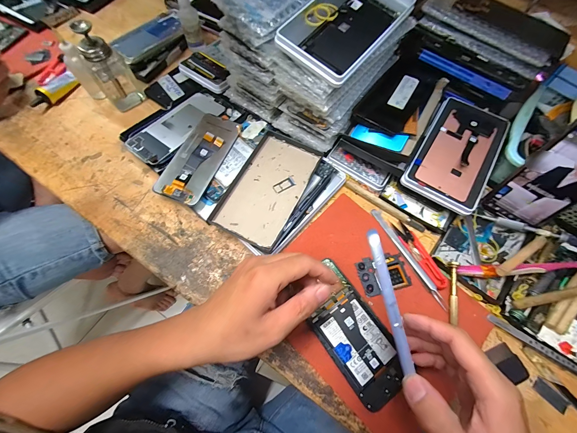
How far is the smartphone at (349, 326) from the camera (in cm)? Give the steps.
Opposite edges: (322, 260), (403, 378)
Real span parallel to the image plane ≈ 17.0 cm
Span in the image = sqrt((403 - 322)^2 + (378 - 260)^2) = 143 px
Focal length ≈ 250 px
Distance = focal length * real span / span in the image = 250 * 17.0 / 143 = 29.7 cm
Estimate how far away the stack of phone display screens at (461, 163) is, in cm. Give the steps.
Opposite edges: (479, 107), (433, 201)
Real span parallel to the image plane ≈ 15.6 cm
Span in the image = sqrt((479 - 433)^2 + (201 - 107)^2) = 105 px
Distance = focal length * real span / span in the image = 250 * 15.6 / 105 = 37.1 cm
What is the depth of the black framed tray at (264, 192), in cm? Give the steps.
Opposite edges: (292, 140), (238, 237)
Real span parallel to the image plane ≈ 16.1 cm
Span in the image = sqrt((292 - 238)^2 + (237 - 140)^2) = 111 px
Distance = focal length * real span / span in the image = 250 * 16.1 / 111 = 36.3 cm
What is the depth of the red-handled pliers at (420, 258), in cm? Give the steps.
Opposite edges: (393, 224), (443, 289)
Real span parallel to the image plane ≈ 11.1 cm
Span in the image = sqrt((443 - 393)^2 + (289 - 224)^2) = 82 px
Distance = focal length * real span / span in the image = 250 * 11.1 / 82 = 33.8 cm
